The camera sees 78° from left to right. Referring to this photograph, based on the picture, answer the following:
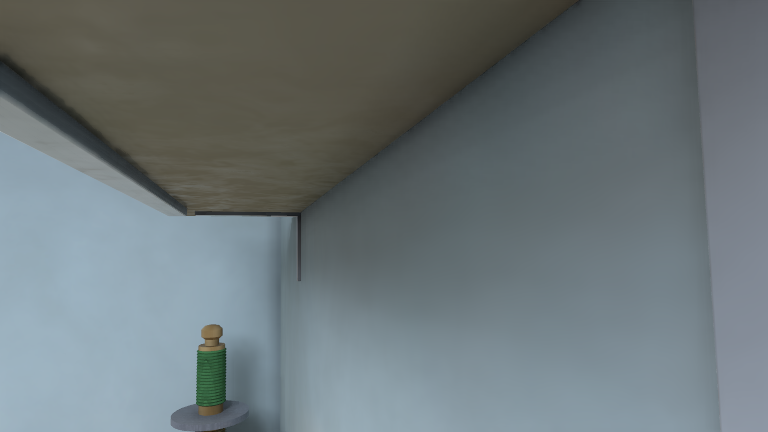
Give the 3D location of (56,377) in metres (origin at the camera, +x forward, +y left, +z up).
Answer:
(1.037, 0.713, -0.352)

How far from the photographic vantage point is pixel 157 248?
1.113m

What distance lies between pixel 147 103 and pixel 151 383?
3.505 ft

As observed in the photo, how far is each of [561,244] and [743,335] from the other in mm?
58

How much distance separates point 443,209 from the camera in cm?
21.6

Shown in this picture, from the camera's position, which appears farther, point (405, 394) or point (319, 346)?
point (319, 346)

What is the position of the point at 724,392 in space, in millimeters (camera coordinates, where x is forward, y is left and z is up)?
(83, -59, -31)

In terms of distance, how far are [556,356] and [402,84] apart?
4.51 inches

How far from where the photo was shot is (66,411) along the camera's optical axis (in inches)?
40.84

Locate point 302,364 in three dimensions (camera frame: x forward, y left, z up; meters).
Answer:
(0.731, 0.125, -0.228)

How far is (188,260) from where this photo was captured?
3.707 ft

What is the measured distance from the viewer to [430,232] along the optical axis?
0.231 meters

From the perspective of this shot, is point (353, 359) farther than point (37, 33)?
Yes

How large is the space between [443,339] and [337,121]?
0.118 m

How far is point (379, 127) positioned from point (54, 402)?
114.7 centimetres

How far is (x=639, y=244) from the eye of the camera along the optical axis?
10.9cm

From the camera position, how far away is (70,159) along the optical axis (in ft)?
0.878

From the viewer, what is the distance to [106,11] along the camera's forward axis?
0.130 meters

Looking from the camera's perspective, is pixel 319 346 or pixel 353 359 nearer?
pixel 353 359

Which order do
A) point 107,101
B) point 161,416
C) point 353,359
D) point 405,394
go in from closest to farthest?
1. point 107,101
2. point 405,394
3. point 353,359
4. point 161,416

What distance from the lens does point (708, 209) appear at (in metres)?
0.086

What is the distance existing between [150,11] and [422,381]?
196 mm

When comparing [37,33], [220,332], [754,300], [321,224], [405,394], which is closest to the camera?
[754,300]
